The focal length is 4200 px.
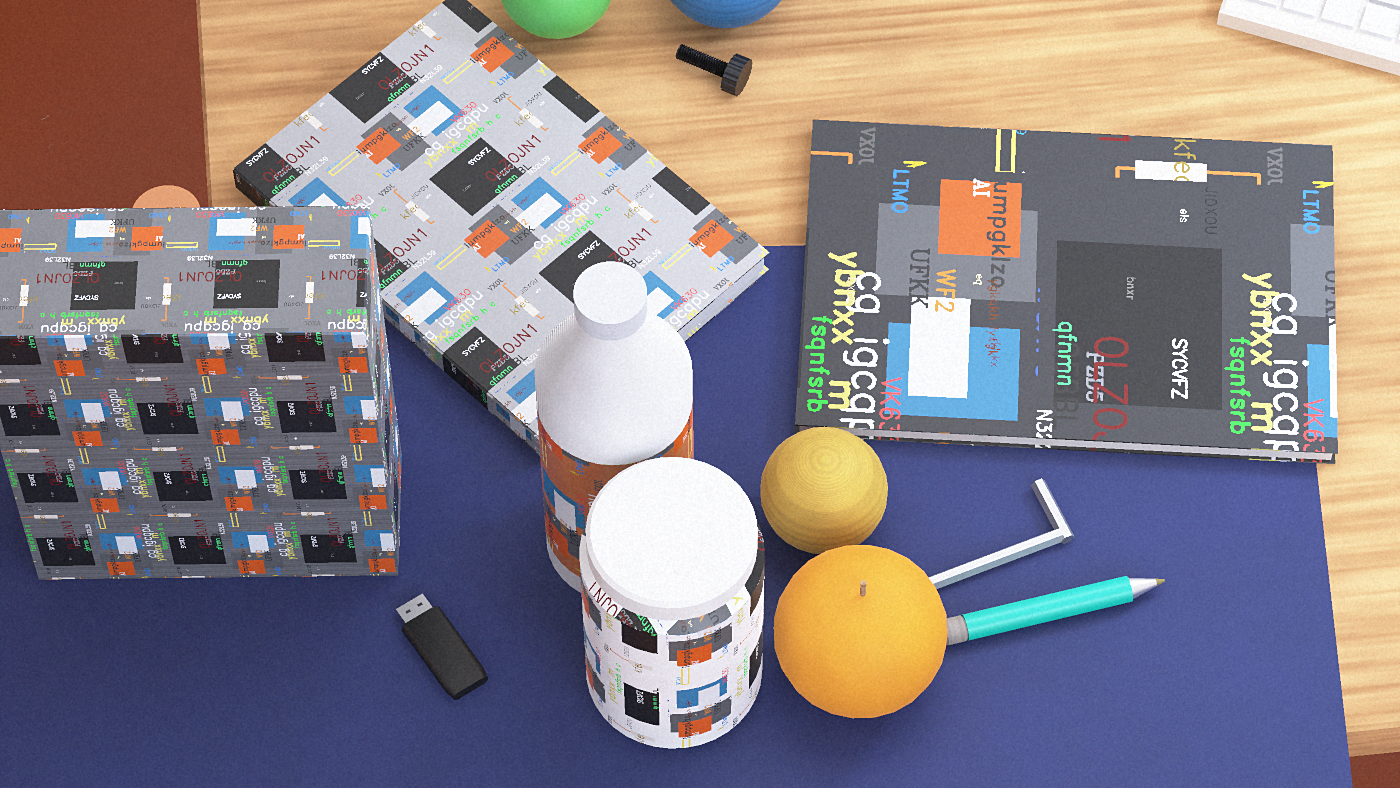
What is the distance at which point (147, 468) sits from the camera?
1.79m

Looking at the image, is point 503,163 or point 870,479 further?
point 503,163

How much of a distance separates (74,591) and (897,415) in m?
0.38

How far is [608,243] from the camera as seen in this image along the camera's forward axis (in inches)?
76.72

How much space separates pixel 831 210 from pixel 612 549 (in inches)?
11.50

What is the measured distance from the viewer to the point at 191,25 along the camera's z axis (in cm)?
291.9

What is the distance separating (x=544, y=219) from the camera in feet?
6.42

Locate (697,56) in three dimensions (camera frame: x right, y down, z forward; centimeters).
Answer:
(-0.1, -16.1, 200.6)

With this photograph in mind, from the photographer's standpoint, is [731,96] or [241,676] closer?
[241,676]

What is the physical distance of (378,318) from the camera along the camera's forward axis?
5.819 feet

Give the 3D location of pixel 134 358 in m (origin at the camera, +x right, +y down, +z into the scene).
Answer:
(-0.231, -0.014, 1.713)

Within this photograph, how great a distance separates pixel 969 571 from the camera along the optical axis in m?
1.87

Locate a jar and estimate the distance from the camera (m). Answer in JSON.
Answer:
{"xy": [672, 602], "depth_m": 1.721}

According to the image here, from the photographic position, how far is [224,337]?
1.70 m

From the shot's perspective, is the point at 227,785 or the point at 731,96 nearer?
the point at 227,785

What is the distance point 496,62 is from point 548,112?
0.04 m

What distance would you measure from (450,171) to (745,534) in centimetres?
31.5

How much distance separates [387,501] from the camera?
1819mm
